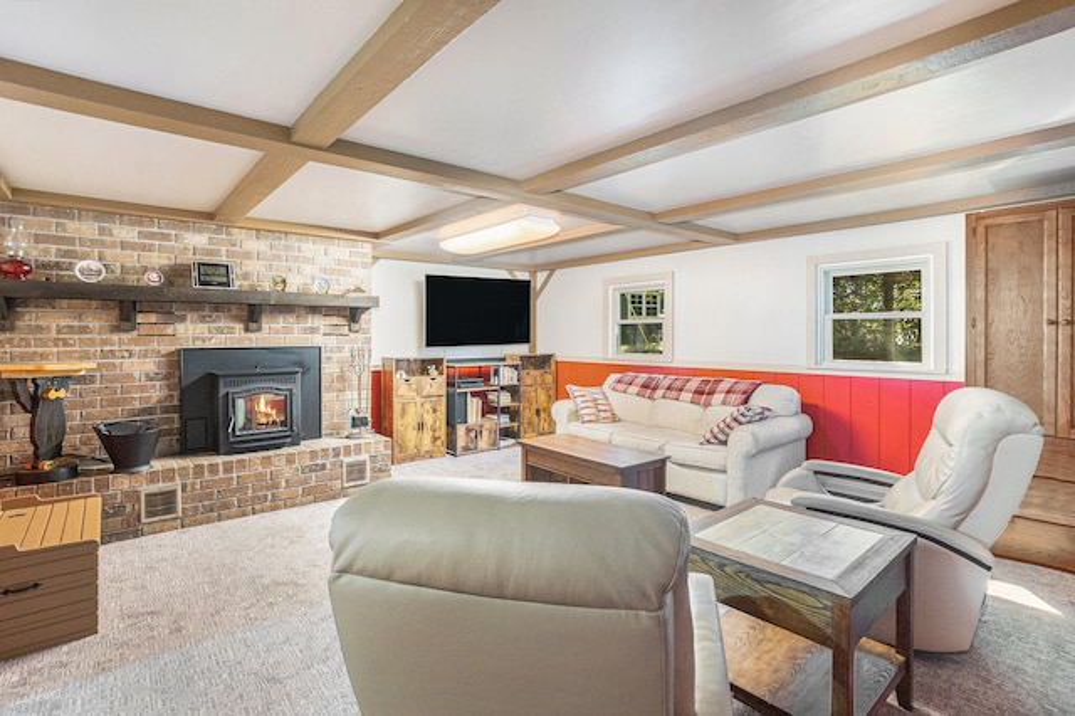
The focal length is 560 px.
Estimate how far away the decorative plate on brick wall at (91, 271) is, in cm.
380.5
